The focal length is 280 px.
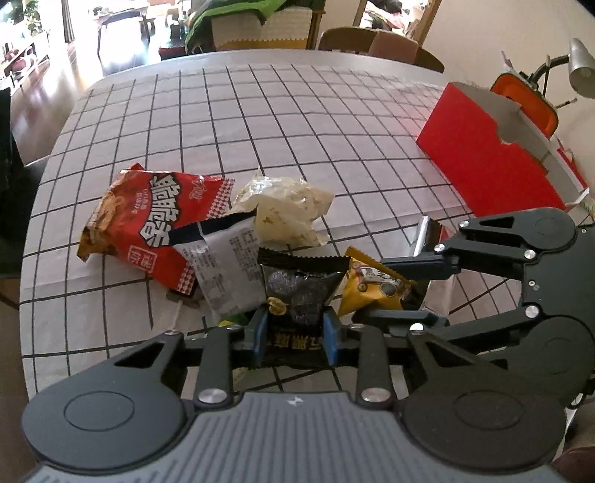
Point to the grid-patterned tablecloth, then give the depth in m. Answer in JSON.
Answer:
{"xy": [298, 123], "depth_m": 0.314}

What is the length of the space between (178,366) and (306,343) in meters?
0.075

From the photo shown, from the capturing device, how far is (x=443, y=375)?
0.062 m

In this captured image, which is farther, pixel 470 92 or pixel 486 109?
pixel 486 109

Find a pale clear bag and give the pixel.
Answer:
(290, 212)

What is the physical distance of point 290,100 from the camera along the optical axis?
341mm

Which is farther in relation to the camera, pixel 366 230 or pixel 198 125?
pixel 198 125

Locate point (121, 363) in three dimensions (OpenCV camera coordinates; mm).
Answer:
(-53, 36, 68)

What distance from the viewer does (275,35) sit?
1.407m

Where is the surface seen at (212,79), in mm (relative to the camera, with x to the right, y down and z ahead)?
(-120, -250, 346)

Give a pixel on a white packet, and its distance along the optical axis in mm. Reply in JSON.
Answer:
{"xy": [227, 268], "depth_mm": 172}

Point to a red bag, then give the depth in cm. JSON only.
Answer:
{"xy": [149, 219], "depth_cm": 17.7}

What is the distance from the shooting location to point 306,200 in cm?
19.8

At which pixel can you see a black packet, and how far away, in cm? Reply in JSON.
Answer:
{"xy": [298, 286], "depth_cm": 14.7}

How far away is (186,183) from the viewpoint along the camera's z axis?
19.8 cm

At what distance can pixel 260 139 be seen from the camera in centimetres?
28.7

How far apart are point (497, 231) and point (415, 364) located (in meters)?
0.120

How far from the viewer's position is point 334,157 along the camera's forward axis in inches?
11.49

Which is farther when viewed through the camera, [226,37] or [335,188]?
[226,37]

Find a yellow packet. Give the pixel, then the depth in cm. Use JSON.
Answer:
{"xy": [368, 290], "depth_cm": 16.6}

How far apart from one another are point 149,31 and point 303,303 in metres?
3.762

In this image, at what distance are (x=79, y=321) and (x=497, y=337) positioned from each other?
264 mm

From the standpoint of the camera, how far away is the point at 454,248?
15.5 cm
